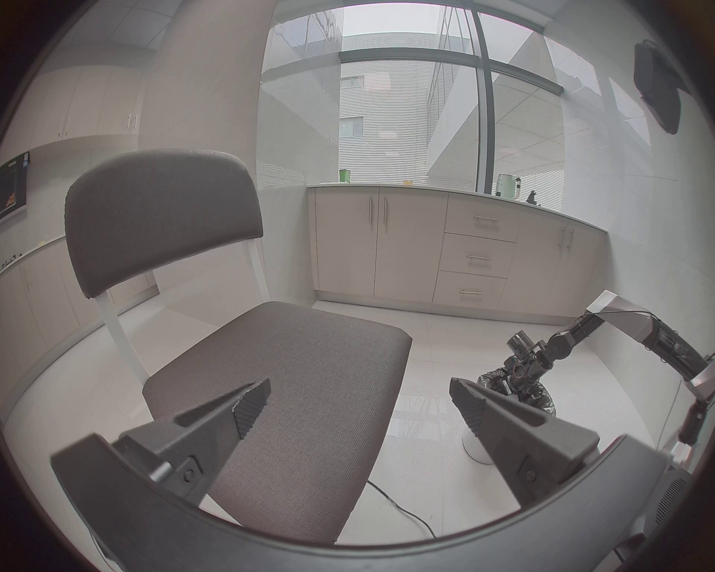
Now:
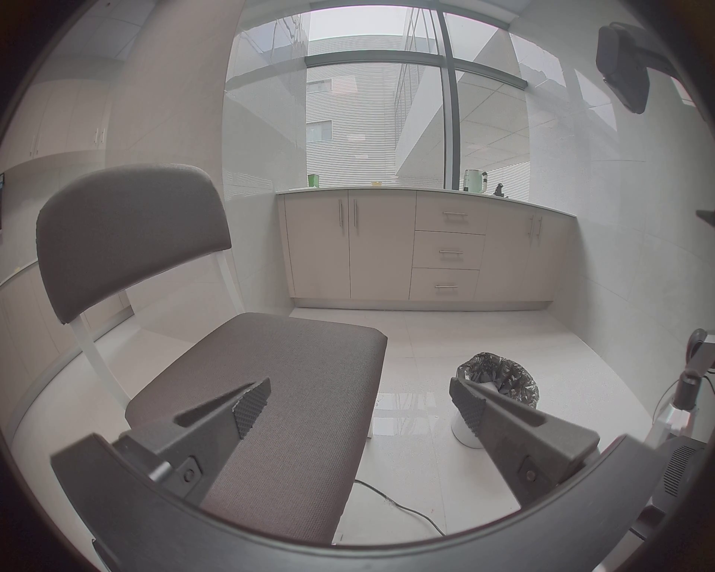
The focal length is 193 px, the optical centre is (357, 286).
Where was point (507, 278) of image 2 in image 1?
[534, 290]
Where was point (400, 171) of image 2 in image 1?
[431, 171]
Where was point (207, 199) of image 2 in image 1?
[242, 187]
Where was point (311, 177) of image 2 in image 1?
[342, 172]
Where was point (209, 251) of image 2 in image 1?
[241, 238]
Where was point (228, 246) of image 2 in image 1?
[260, 234]
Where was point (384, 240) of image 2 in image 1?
[412, 240]
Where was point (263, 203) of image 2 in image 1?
[294, 195]
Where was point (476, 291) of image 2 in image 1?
[501, 299]
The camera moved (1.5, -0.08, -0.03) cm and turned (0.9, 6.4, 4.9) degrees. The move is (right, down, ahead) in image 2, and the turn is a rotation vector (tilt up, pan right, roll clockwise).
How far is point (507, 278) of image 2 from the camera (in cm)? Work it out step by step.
Match in image 1: (534, 290)
Lens distortion: too large to triangulate
Depth: about 109.4 cm
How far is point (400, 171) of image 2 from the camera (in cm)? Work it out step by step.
Match in image 1: (431, 171)
Lens distortion: too large to triangulate
Depth: about 144.1 cm
